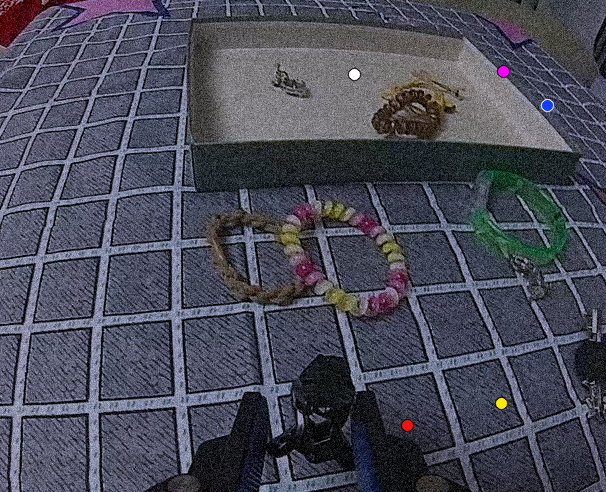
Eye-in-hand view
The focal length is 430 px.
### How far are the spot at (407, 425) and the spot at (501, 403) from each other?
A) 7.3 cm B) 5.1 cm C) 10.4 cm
B

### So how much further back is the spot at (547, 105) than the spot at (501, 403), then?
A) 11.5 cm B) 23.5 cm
B

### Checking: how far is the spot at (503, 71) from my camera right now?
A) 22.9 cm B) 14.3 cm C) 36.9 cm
C

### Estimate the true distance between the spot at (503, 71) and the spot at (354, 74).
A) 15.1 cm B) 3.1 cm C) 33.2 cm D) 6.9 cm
A

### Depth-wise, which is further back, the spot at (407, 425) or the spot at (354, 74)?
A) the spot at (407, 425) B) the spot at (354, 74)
B

